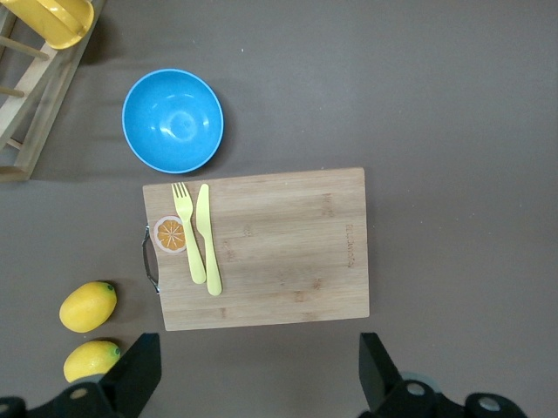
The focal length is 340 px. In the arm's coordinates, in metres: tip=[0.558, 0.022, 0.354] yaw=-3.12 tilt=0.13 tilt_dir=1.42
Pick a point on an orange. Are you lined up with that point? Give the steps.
Orange: pixel (169, 237)
Where the gripper would land: (279, 205)
Gap right in the image ≈ -0.167 m
Gap up in the image ≈ -0.044 m
Image right, in the arm's axes = (cos(yaw), sin(yaw)) = (cos(-3.12), sin(-3.12)) = (-1.000, -0.022)
Image up, in the arm's axes = (-sin(yaw), cos(yaw)) = (0.022, -1.000)
Move = gap right × image right + gap up × image up = -0.167 × (-1.000, -0.022) + (-0.044) × (0.022, -1.000) = (0.166, 0.048) m
Target = tip + move = (0.558, 0.022) + (0.166, 0.048) = (0.724, 0.070) m
Length of the move = √(0.166² + 0.048²) = 0.173 m
Lined up (within 0.02 m)? 0.173 ≥ 0.02, so no
